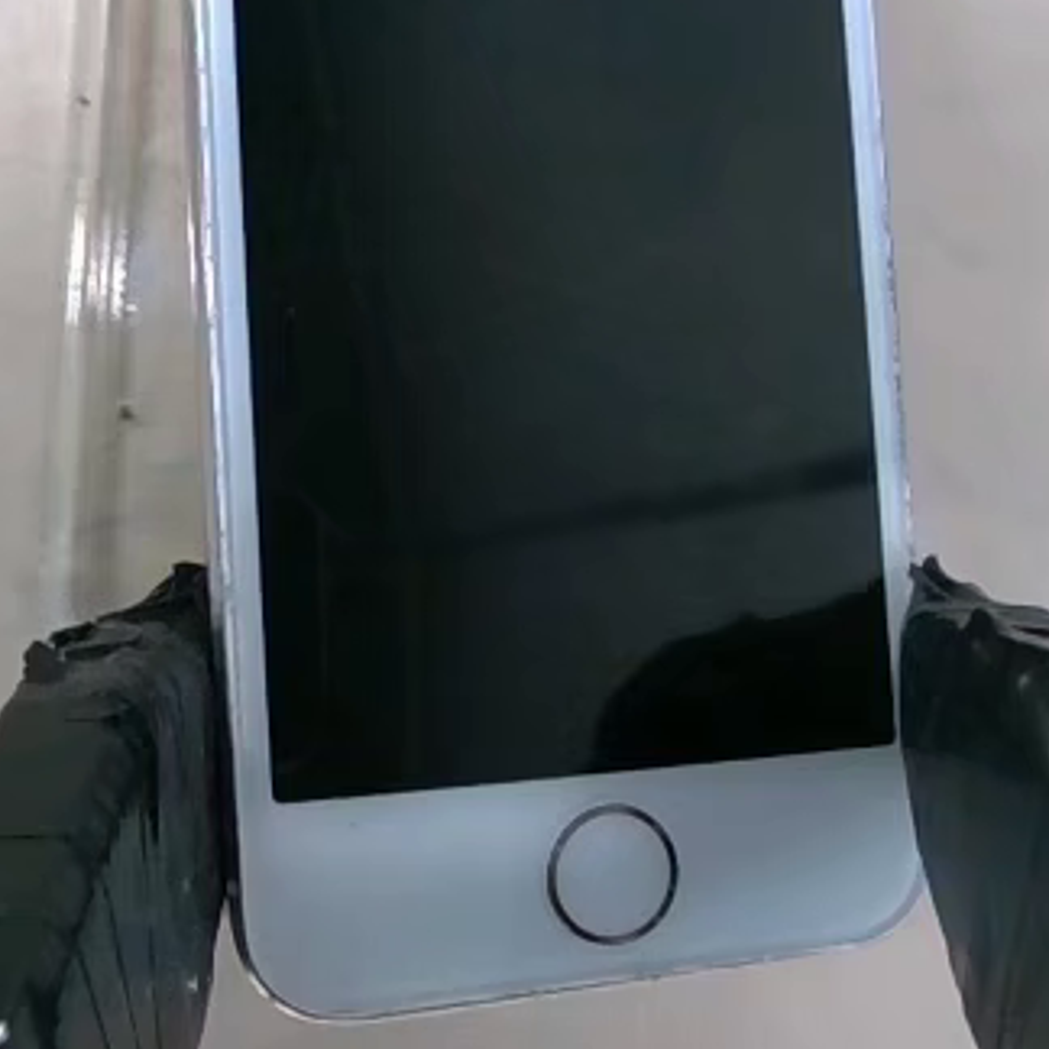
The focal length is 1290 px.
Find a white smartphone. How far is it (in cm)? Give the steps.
Pixel: (539, 280)
Edge pixels: (215, 394), (894, 369)
Apparent size = √((894 − 215)² + (394 − 369)²) = 679 px
True size ≈ 5.3 cm
Depth = focal length × true size / apparent size = 1290 × 5.3 / 679 = 10.1 cm
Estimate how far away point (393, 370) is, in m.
0.09
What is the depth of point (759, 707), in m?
0.10
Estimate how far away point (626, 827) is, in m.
0.10
